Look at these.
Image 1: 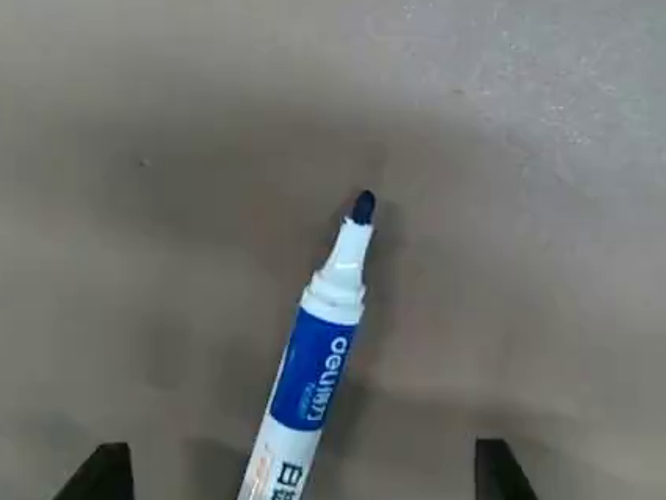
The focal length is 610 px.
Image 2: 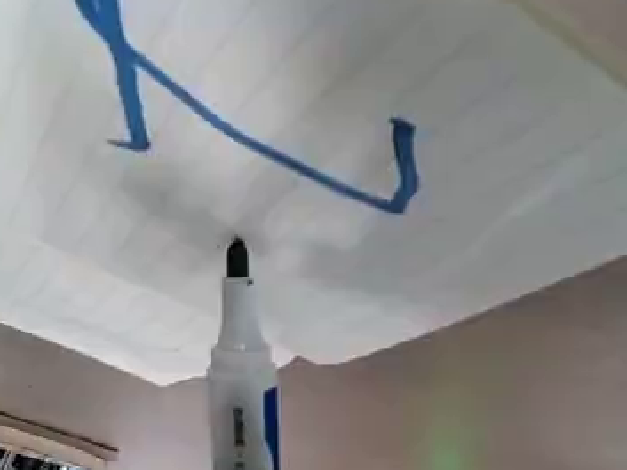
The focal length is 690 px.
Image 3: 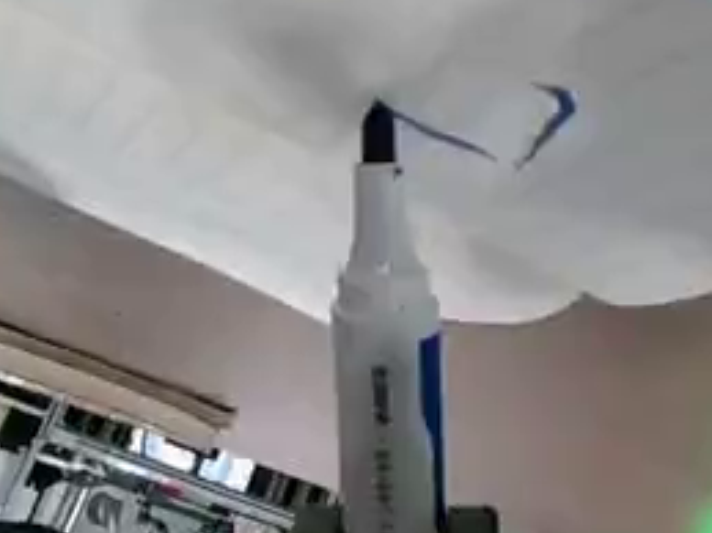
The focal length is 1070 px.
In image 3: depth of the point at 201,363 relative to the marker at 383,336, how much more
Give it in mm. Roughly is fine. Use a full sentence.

Relative to the camera, the point at 201,363 is deeper than the marker at 383,336 by 441 mm.

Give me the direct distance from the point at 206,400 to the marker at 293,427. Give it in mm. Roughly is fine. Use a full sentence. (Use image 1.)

Going straight from the point at 206,400 to the marker at 293,427 covers 27 mm.

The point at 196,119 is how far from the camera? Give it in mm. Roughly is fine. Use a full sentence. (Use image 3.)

The camera sees the point at 196,119 at a depth of 181 mm.

